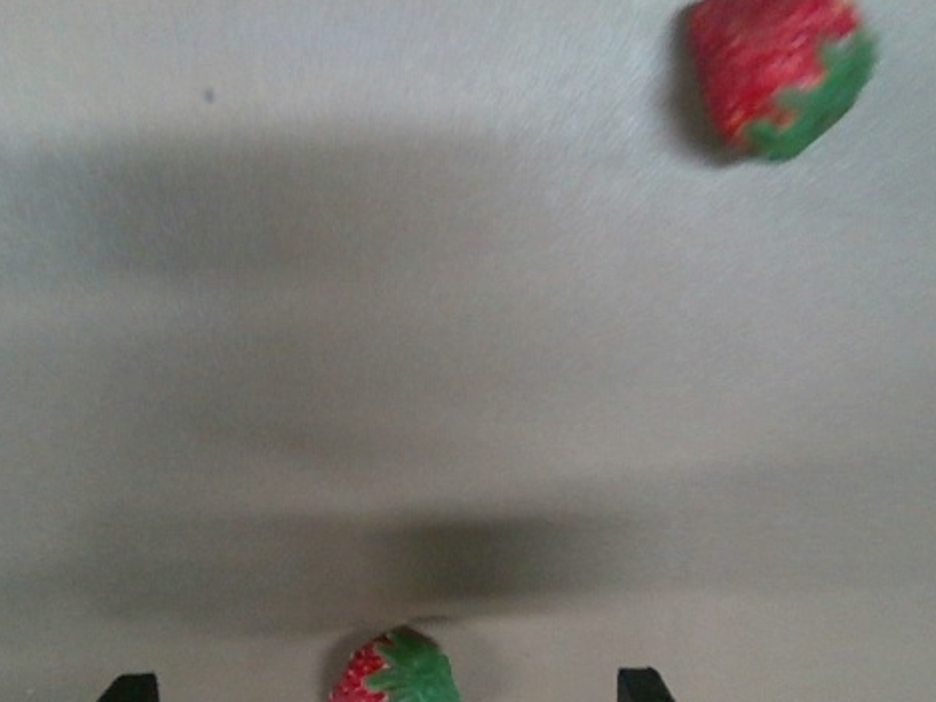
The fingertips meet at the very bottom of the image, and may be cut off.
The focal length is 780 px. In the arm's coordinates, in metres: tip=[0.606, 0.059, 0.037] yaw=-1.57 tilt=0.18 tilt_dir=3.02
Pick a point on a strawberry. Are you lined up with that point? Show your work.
Strawberry: pixel (782, 57)
Spot straight below the gripper: (402, 578)
Offset right in the picture: about 0.074 m
Offset up in the picture: about 0.123 m
Picture right, in the arm's axes = (cos(yaw), sin(yaw)) = (cos(-1.57), sin(-1.57)) = (0.001, -1.000)
Picture up, in the arm's axes = (-sin(yaw), cos(yaw)) = (1.000, 0.001)
Move = offset right * picture right + offset up * picture up = 0.074 * (0.001, -1.000) + 0.123 * (1.000, 0.001) = (0.123, -0.074) m
Goal = tip + move = (0.606, 0.059) + (0.123, -0.074) = (0.729, -0.015) m
Length of the move = sqrt(0.123^2 + (-0.074)^2) = 0.144 m
Lined up (within 0.02 m)? 0.144 >= 0.02, so no
